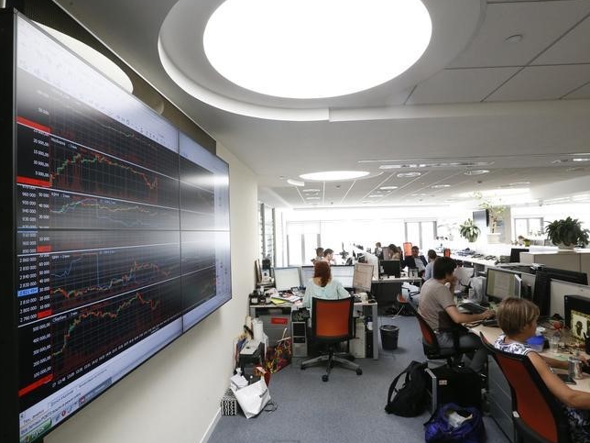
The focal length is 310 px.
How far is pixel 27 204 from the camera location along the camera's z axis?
843 mm

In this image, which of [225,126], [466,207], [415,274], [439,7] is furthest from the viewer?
[466,207]

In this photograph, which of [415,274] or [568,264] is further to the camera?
[415,274]

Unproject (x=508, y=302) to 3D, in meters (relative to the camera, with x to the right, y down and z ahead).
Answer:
(1.43, 0.54, 2.06)

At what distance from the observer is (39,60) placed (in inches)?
35.2

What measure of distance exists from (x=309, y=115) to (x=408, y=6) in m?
0.98

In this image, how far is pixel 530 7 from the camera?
1426 mm

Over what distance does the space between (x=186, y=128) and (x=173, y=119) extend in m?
0.17

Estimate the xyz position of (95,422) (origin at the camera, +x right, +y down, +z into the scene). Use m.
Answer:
(-0.86, 0.86, 1.32)

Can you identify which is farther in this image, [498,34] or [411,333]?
[411,333]

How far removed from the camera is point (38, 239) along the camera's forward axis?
88 centimetres

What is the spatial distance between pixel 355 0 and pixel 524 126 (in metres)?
2.14

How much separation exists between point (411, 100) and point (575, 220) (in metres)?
3.55

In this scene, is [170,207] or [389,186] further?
[389,186]

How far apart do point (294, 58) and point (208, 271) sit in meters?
1.73

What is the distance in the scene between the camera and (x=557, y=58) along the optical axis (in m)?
1.89

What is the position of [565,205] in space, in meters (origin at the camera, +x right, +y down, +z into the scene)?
(11.21, -0.65, 12.67)

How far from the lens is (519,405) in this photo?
6.03ft

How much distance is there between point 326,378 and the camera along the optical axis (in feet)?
11.5

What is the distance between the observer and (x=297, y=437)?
8.45ft

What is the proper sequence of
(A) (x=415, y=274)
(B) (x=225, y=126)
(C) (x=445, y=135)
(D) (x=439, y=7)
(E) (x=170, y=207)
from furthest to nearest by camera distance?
(A) (x=415, y=274), (C) (x=445, y=135), (B) (x=225, y=126), (E) (x=170, y=207), (D) (x=439, y=7)

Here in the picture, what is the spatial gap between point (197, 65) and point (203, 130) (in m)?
0.92

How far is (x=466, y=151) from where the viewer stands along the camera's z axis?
386 cm
